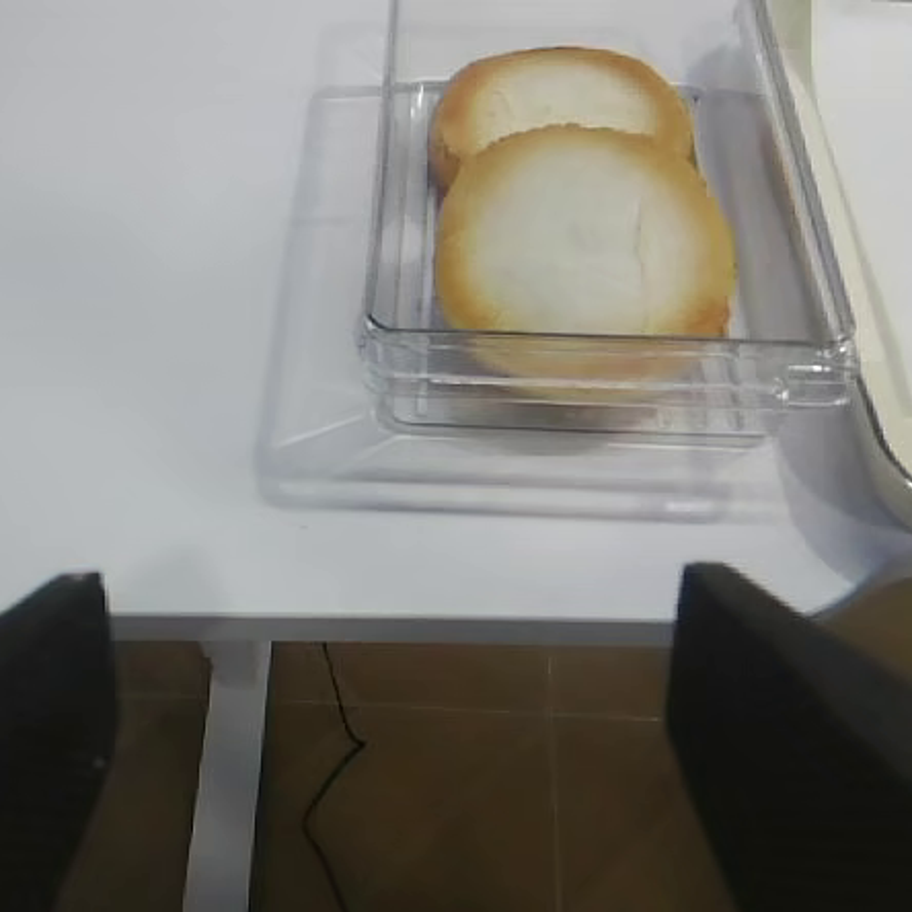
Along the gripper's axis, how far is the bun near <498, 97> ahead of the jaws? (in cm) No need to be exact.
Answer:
30
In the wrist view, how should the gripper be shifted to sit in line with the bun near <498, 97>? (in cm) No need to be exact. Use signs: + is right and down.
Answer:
+5, -5
